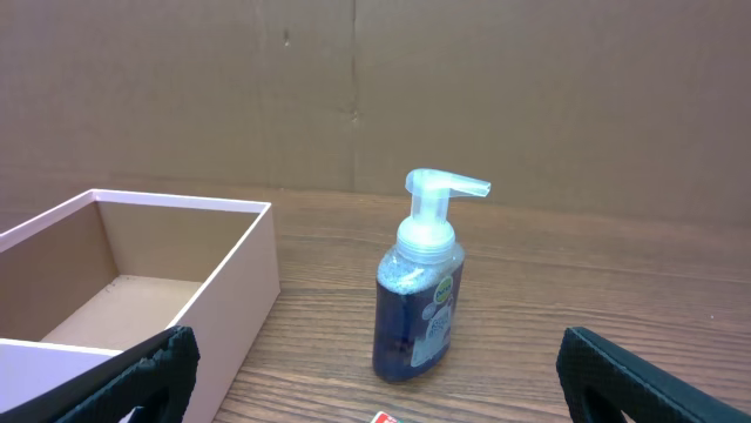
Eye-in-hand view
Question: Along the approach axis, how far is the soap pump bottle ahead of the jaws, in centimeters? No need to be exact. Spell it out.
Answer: fifteen centimetres

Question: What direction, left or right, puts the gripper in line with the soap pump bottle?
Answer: right

